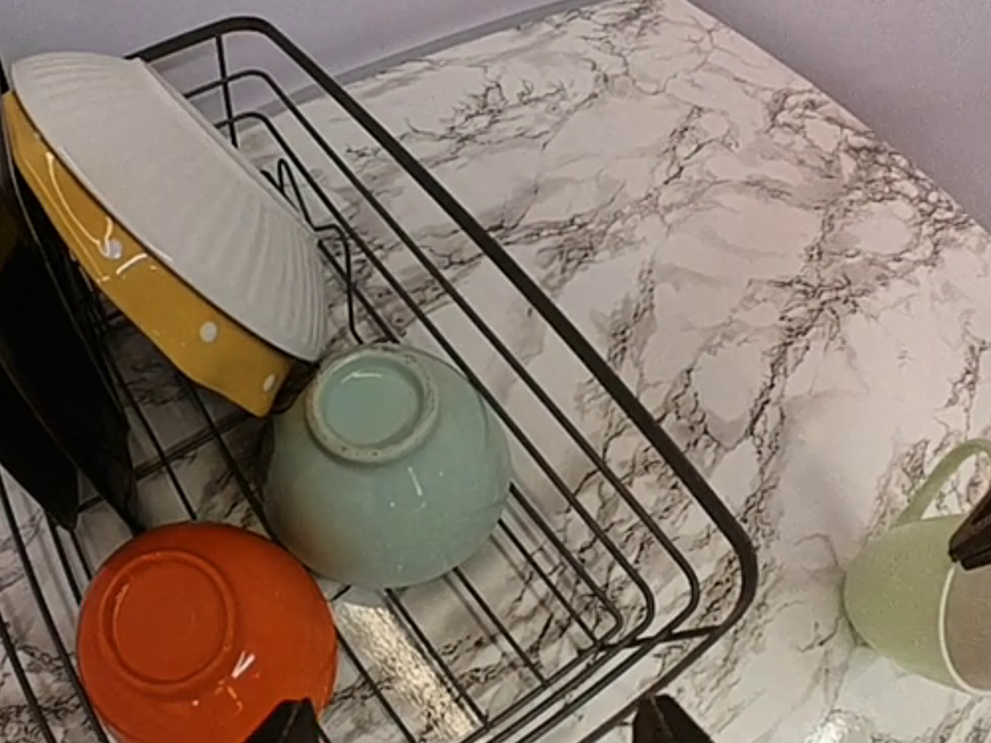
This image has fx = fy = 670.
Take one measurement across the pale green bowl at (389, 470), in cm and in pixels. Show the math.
Actual size ≈ 9.8 cm
Edges: (306, 393), (469, 556)
Apparent size = √((469 - 306)² + (556 - 393)²) = 231 px
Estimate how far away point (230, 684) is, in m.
0.212
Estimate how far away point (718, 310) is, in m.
0.411
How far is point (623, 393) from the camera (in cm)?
24.0
